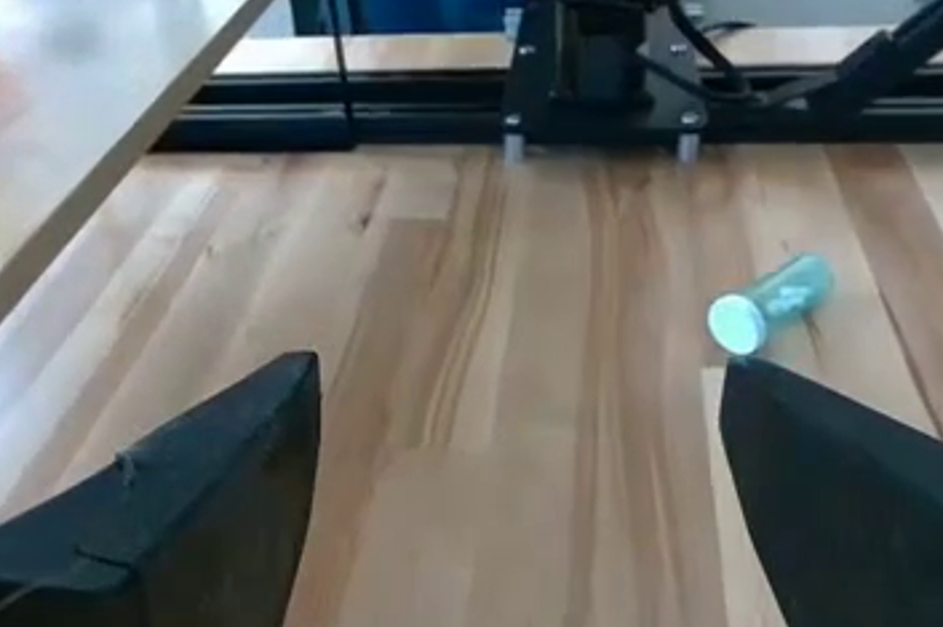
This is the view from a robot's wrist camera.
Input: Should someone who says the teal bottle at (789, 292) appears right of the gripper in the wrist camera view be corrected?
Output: no
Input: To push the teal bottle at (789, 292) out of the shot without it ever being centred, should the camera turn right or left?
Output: left
